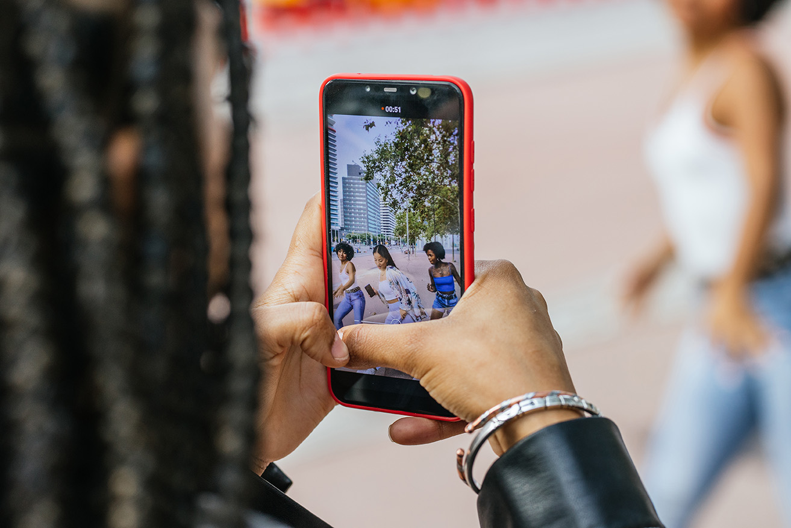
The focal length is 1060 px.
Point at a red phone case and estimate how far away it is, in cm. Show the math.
Pixel: (466, 194)
Edges: (399, 413), (414, 76)
Size in the image = √((414 - 399)² + (413 - 76)²) = 337 px
True size ≈ 16.2 cm
Distance from the camera = focal length · true size / size in the image = 1060 · 16.2 / 337 = 51.0 cm
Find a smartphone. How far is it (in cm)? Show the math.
Pixel: (396, 216)
Edges: (388, 411), (400, 76)
Size in the image = √((400 - 388)² + (411 - 76)²) = 335 px
True size ≈ 16.5 cm
Distance from the camera = focal length · true size / size in the image = 1060 · 16.5 / 335 = 52.2 cm
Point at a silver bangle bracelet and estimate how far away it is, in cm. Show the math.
Pixel: (508, 416)
Edges: (455, 457), (571, 393)
Size in the image = √((571 - 455)² + (457 - 393)²) = 132 px
True size ≈ 5.6 cm
Distance from the camera = focal length · true size / size in the image = 1060 · 5.6 / 132 = 45.0 cm
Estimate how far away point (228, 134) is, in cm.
32.2
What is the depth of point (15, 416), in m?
0.29
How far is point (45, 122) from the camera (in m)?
0.29
